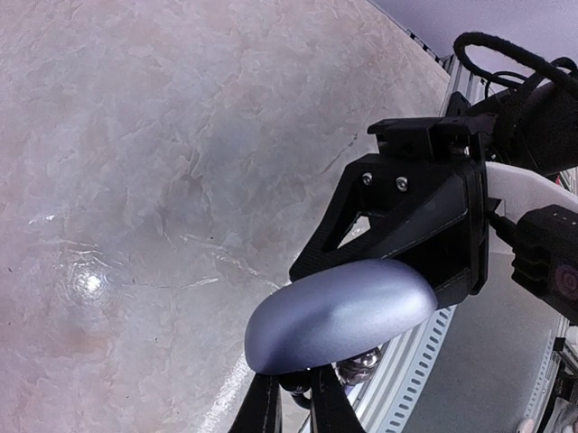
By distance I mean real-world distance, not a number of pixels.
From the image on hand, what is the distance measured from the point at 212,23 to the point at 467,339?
496mm

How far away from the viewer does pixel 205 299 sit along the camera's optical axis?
0.252 m

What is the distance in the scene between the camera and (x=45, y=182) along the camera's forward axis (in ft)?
0.702

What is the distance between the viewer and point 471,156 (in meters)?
0.129

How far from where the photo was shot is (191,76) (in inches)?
11.01

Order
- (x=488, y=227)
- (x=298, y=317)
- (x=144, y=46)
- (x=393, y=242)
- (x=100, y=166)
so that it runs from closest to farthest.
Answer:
(x=298, y=317), (x=393, y=242), (x=488, y=227), (x=100, y=166), (x=144, y=46)

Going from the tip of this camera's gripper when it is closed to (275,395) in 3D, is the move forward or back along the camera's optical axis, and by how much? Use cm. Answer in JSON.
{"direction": "back", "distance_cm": 1.7}

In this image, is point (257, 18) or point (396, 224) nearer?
point (396, 224)

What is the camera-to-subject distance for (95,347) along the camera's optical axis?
0.687 feet

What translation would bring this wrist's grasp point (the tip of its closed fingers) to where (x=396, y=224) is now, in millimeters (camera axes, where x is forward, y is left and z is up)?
(21, -39, 48)

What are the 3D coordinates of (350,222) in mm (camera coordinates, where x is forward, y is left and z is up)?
(147, -28, -2)

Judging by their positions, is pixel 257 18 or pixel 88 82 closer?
pixel 88 82

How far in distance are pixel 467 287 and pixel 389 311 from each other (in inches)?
3.37

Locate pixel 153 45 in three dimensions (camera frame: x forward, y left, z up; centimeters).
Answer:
(26.9, 13.7, 17.3)

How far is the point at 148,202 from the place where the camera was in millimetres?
247

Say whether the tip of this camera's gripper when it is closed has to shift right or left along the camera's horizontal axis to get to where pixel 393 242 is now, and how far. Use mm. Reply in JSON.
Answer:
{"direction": "right", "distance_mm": 37}

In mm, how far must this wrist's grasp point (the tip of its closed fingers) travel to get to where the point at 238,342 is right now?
177

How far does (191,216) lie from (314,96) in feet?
0.607

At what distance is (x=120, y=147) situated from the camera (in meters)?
0.244

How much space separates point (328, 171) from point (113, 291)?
22.9cm

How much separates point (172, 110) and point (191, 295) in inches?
6.50

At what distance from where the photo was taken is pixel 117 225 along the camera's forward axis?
0.769 ft

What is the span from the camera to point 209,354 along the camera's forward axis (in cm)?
24.4

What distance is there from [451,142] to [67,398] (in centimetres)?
32.5

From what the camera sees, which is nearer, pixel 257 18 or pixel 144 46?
pixel 144 46

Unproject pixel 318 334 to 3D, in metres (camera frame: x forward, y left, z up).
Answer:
(0.079, -0.007, -0.031)

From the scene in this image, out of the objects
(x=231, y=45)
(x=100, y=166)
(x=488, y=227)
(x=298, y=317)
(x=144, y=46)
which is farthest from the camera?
(x=231, y=45)
